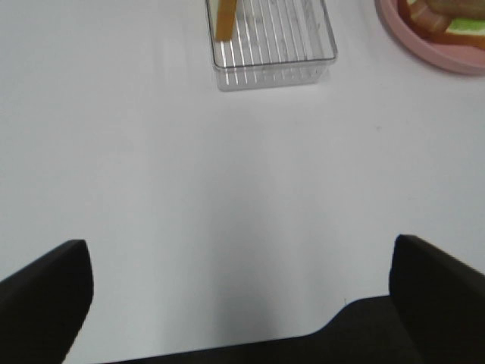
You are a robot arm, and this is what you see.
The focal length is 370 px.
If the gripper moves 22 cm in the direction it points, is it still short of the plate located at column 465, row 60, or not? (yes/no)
Yes

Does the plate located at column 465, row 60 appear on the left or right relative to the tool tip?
Right

